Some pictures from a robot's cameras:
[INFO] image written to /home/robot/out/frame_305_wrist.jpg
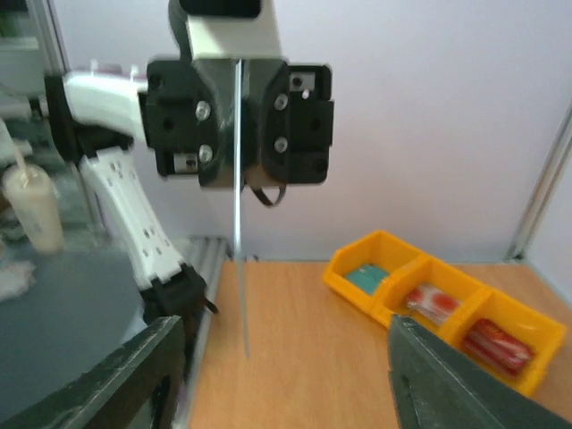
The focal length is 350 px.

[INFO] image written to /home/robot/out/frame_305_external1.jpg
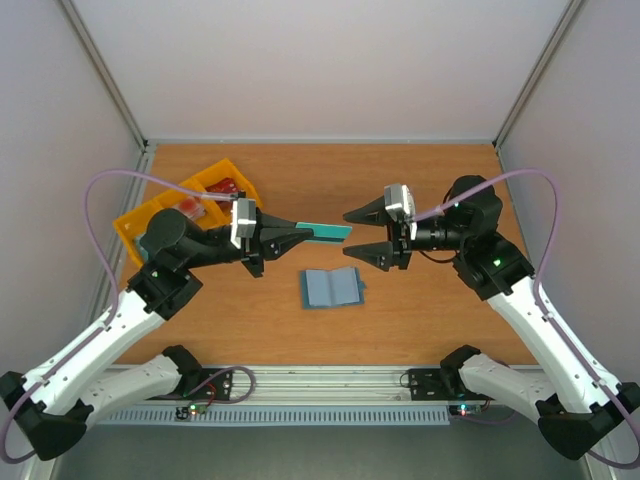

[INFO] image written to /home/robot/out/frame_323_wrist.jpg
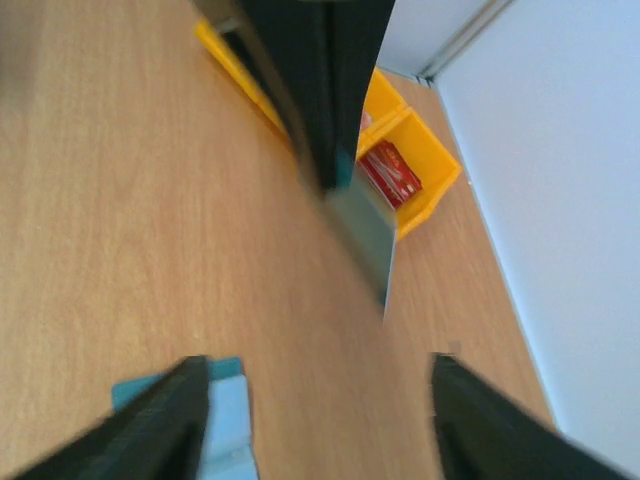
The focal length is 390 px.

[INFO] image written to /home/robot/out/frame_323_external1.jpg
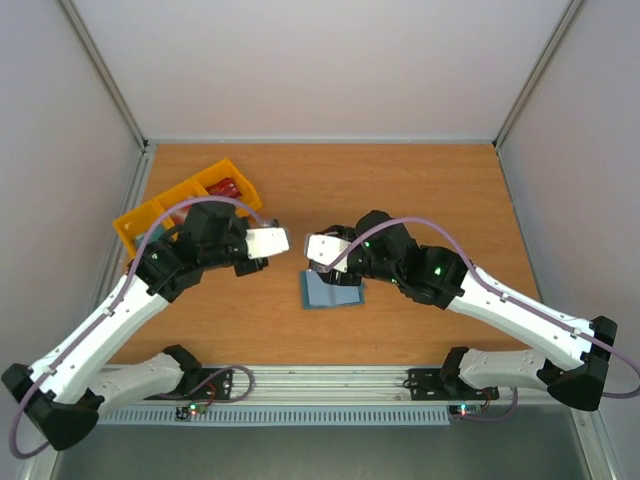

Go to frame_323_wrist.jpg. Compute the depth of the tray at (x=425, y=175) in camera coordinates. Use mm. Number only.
581
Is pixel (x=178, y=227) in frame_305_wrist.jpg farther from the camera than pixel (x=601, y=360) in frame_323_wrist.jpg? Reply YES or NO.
YES.
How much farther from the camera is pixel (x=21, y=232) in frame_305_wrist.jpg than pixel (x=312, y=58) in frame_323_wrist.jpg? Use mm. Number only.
715
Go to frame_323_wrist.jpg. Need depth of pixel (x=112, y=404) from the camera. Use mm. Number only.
303
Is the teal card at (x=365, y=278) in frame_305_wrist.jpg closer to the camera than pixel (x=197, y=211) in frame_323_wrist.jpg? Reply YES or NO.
NO.
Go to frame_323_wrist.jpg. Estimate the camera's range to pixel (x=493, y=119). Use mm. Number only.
700
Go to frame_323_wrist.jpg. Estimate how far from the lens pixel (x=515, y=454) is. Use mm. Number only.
55
